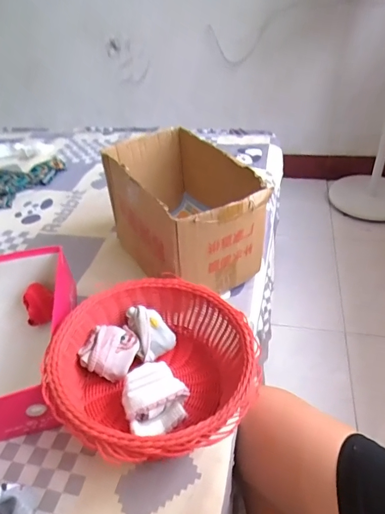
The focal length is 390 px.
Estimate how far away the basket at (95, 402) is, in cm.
56.3
